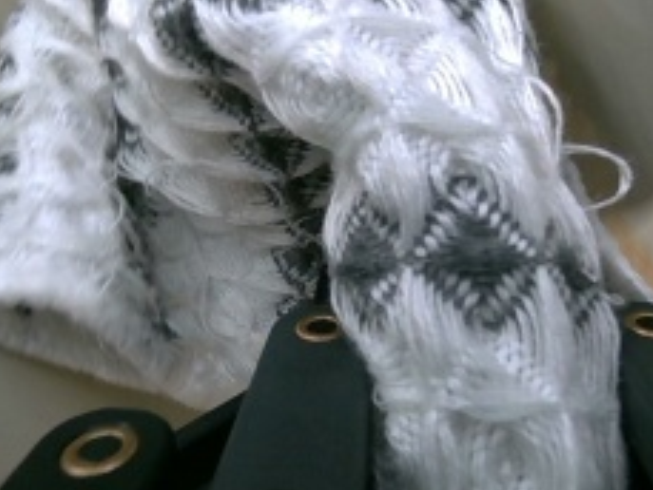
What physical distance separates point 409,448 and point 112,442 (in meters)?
0.032

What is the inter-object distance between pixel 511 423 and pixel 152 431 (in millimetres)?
38

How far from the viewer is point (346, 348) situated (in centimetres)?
7.6

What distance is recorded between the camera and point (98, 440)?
6.9 cm

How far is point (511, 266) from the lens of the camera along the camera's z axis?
66 millimetres

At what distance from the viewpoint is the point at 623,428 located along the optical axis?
66 millimetres

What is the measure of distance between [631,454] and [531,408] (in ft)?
0.049

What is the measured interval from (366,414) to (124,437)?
0.026 m

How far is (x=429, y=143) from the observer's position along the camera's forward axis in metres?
0.072

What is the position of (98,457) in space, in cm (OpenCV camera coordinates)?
(-2.3, 2.2, 6.7)

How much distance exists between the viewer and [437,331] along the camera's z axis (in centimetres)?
6.7

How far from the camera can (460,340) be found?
0.216 feet

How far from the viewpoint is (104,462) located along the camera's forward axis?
0.064 metres

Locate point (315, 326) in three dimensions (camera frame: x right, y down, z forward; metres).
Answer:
(-0.001, 0.011, 0.082)

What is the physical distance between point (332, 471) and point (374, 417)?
0.013 m

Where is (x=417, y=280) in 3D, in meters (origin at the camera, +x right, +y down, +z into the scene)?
(0.010, 0.004, 0.069)

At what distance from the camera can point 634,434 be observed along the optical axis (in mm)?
64
